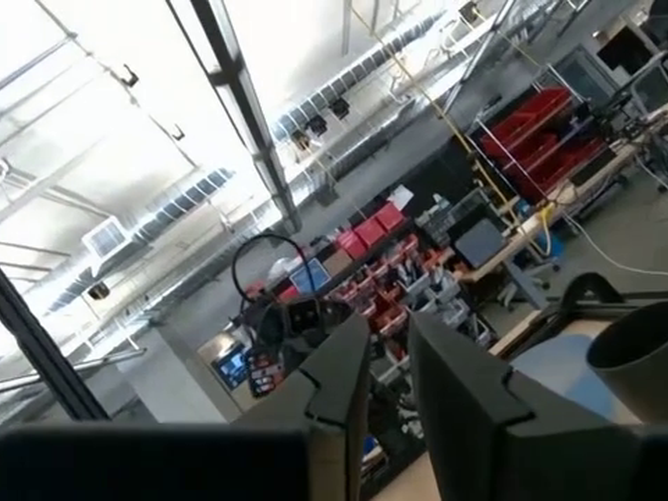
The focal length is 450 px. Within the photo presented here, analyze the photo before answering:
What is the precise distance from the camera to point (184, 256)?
4.552m

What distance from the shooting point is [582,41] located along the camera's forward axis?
4874 millimetres

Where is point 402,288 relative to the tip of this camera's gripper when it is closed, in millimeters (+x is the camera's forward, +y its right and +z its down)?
(2260, 350, 182)

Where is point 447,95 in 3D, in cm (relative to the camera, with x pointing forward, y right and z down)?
(482.6, 122.1, -167.1)

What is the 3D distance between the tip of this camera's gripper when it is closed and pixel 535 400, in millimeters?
49

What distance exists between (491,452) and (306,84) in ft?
13.997

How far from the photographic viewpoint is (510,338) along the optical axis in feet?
2.736

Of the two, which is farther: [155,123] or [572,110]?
[572,110]

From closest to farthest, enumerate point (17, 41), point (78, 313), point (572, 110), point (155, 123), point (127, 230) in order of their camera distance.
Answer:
point (17, 41) < point (155, 123) < point (127, 230) < point (78, 313) < point (572, 110)

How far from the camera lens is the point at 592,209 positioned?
4.506 metres

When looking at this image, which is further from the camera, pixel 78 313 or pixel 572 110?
pixel 572 110

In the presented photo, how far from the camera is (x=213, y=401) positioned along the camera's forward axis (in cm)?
481.2

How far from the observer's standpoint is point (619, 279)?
2.927m

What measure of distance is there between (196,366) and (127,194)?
2.117m

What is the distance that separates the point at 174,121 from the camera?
3.329 m

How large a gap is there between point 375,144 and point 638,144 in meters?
2.769

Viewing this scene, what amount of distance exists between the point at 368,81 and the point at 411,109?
557 millimetres

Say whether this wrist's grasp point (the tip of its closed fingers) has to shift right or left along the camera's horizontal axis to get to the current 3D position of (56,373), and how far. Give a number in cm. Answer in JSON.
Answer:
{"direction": "left", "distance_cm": 46.2}

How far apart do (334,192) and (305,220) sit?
432mm

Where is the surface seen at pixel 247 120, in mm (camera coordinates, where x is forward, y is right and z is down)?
(2760, -530, -793)

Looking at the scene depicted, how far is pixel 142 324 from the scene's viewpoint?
4.709 meters

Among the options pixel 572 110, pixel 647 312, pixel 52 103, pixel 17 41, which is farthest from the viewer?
pixel 572 110

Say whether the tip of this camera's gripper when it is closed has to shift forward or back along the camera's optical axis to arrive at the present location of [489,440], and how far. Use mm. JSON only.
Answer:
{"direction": "back", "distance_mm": 47}

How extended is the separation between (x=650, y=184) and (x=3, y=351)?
19.195 feet

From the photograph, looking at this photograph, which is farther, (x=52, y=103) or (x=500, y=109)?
(x=500, y=109)

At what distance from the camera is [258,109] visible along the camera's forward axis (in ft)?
9.046

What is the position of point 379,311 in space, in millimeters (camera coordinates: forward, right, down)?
(2418, 243, 325)
